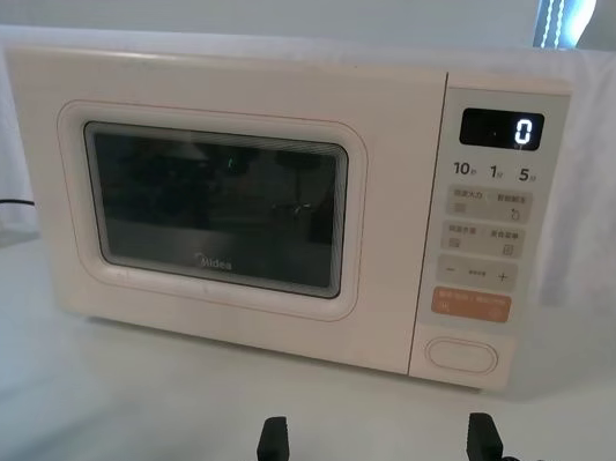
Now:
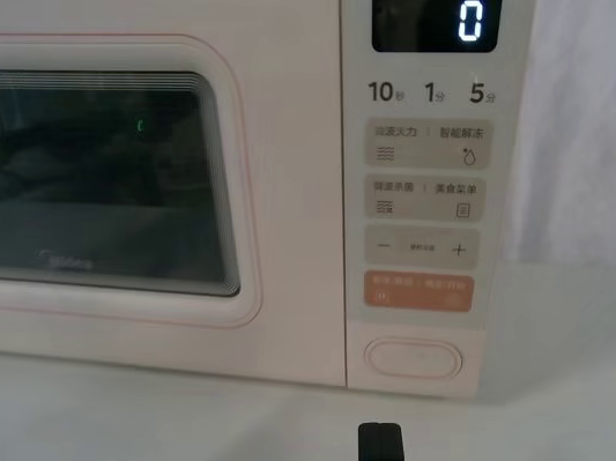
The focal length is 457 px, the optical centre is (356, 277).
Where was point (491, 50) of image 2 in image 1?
[535, 149]
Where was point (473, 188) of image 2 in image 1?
[516, 235]
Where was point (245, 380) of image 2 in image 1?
[327, 366]
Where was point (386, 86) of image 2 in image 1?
[465, 165]
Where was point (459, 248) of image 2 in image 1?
[503, 276]
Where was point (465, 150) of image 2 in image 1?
[513, 210]
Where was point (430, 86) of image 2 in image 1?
[494, 167]
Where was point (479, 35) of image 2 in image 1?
[528, 140]
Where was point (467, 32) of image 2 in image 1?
[520, 138]
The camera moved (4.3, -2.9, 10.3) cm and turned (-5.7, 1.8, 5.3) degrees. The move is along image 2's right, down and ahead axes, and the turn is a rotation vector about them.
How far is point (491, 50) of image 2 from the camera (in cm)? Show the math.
Match in image 1: (535, 149)
Lens distortion: small
Corrected for the turn = (535, 149) rotated by (5.7, -1.8, -5.3) degrees = (510, 84)
Disparity in y = 84 − 50 = 34 px
Pixels from centre = 84 − 277 = -193 px
Depth = (focal length × move down − pixels from centre × move ahead) ÷ disparity = (457 × (-2.9) − (-193) × 10.3) ÷ 34 = (-1325.3 − (-1987.9)) ÷ 34 = 662.6 ÷ 34 = 19.5 cm
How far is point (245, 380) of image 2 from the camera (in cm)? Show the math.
Match in image 1: (327, 366)
Lens distortion: small
Corrected for the turn = (327, 366) rotated by (5.7, -1.8, -5.3) degrees = (319, 323)
Disparity in x = 319 − 245 = 74 px
Pixels from centre = 319 − 356 = -37 px
Depth = (focal length × move right − pixels from centre × move ahead) ÷ disparity = (457 × 4.3 − (-37) × 10.3) ÷ 74 = (1965.1 − (-381.1)) ÷ 74 = 2346.2 ÷ 74 = 31.7 cm
